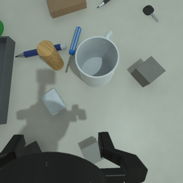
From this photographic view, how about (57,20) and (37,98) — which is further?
(57,20)

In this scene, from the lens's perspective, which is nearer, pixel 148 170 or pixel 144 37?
pixel 148 170

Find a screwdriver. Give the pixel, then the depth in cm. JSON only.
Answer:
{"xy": [74, 43], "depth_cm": 33.5}

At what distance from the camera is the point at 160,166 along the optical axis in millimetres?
302

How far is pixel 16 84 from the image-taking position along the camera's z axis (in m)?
0.338

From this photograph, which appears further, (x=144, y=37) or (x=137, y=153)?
(x=144, y=37)

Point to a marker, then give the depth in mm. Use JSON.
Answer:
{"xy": [35, 53], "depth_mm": 335}

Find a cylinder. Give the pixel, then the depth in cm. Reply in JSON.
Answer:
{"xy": [50, 55], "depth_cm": 25.6}

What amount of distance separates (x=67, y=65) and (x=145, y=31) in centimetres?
22.1

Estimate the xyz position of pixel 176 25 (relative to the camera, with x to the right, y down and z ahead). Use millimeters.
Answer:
(215, -168, 351)

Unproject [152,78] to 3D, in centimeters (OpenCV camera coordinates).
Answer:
(12.9, -2.6, 28.7)

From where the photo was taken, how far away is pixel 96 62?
13.28 inches

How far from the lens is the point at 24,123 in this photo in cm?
32.2

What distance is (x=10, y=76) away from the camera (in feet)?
1.103

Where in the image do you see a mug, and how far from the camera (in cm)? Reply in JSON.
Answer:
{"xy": [97, 59], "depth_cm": 33.8}

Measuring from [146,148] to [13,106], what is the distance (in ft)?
1.111

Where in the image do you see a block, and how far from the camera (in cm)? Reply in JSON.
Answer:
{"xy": [92, 151], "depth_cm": 27.4}

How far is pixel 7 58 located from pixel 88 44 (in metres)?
0.216

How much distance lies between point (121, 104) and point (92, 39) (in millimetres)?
164

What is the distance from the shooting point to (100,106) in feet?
1.064

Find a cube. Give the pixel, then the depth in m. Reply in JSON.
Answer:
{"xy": [147, 71], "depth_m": 0.290}

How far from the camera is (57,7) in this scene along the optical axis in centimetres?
34.3

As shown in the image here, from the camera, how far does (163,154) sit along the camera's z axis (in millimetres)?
305
